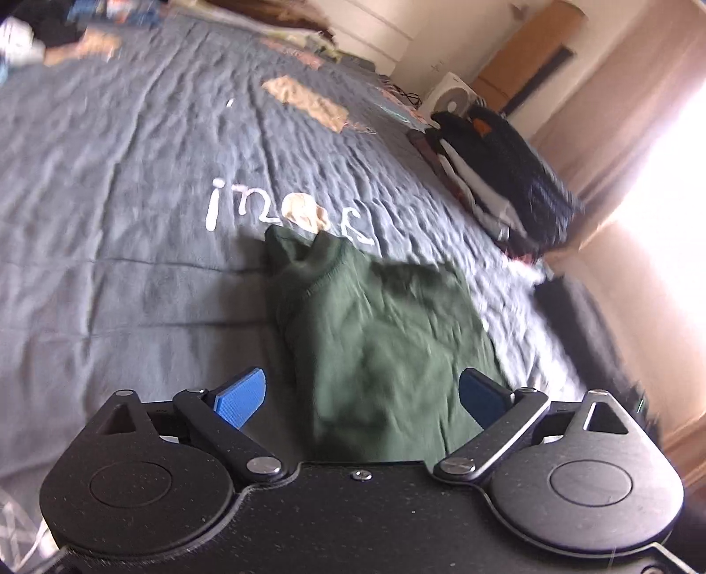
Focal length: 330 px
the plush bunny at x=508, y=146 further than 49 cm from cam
I can't spot any plush bunny.
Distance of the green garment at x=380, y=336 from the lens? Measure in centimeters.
The photo places the green garment at x=380, y=336 at a depth of 23.3 cm.
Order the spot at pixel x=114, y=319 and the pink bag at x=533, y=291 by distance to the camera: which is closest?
I don't see any pink bag in this image.
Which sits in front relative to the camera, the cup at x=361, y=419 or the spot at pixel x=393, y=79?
No cup in view, so I can't say.
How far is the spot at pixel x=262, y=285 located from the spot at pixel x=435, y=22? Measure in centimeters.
The spot at pixel x=435, y=22 lies at a distance from the spot at pixel x=262, y=285 of about 194.5 cm.
